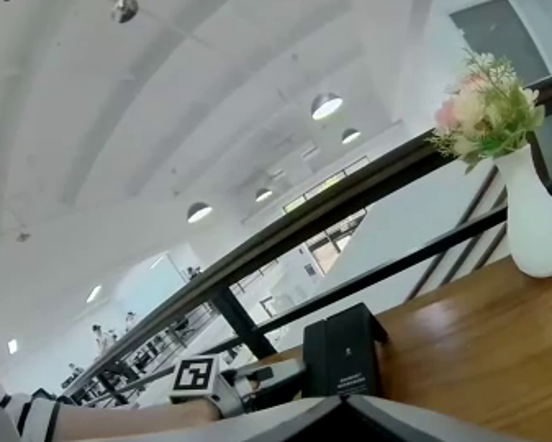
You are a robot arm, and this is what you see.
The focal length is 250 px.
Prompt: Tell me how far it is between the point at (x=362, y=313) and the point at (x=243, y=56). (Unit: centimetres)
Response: About 438.0 cm.

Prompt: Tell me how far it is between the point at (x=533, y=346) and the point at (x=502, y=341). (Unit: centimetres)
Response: About 4.5 cm.

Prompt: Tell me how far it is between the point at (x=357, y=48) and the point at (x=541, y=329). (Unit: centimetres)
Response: About 535.2 cm.

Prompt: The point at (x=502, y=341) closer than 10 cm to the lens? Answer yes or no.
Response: No.

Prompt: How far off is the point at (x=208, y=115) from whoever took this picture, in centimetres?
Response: About 465.2 cm.

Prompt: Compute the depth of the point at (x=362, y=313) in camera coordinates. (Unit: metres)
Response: About 0.366 m.

